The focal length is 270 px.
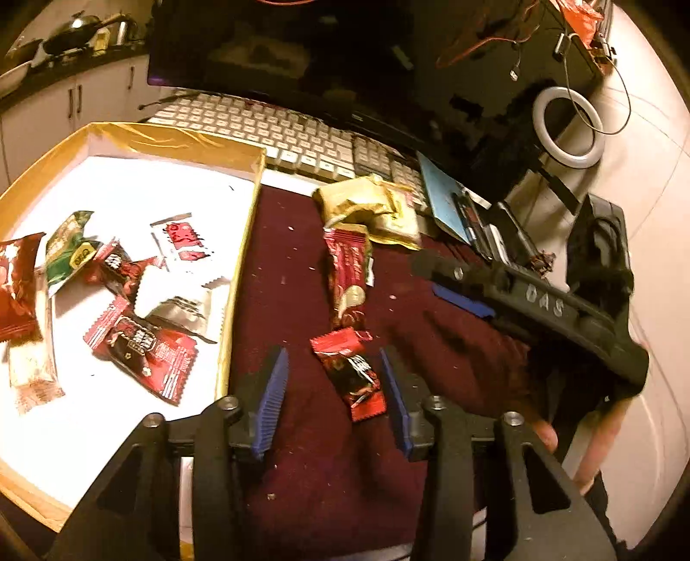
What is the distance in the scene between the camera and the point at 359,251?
20.4cm

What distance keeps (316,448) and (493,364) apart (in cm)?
20.4

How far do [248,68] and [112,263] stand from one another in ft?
1.115

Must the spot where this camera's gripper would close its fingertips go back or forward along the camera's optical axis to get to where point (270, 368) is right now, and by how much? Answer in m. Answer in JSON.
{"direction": "back", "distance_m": 0.032}

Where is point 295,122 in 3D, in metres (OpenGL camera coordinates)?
(-0.053, 0.225, -0.322)

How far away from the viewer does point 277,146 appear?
11.17 inches

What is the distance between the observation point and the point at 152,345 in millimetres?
112

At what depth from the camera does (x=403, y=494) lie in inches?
4.72

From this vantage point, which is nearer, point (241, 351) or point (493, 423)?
point (493, 423)

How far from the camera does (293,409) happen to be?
0.137 meters

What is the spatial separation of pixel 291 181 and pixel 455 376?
0.855 ft

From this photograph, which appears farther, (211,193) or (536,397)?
(211,193)

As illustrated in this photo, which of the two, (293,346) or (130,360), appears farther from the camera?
(293,346)

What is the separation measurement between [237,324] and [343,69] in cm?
36.5

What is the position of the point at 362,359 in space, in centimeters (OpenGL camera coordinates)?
(1.8, -4.8, -16.3)

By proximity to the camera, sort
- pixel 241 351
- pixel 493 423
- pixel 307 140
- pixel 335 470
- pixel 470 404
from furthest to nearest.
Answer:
pixel 307 140 > pixel 470 404 > pixel 241 351 > pixel 335 470 > pixel 493 423

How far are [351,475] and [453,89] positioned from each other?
1.565 ft

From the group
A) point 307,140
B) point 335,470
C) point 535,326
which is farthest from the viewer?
point 307,140

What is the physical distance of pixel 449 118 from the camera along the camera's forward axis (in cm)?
34.3

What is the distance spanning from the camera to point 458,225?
1.181 ft

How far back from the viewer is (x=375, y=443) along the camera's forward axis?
140 millimetres

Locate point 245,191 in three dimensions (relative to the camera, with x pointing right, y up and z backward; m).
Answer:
(-0.087, 0.091, -0.244)

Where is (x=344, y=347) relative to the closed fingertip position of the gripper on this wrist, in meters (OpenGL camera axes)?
(0.008, -0.007, -0.038)

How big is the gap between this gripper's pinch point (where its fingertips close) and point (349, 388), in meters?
0.036

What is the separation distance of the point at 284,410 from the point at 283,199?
0.204 meters

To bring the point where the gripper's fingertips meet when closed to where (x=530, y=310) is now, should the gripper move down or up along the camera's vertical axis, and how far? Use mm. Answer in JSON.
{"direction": "up", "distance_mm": 23}

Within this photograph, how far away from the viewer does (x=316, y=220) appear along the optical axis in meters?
0.261
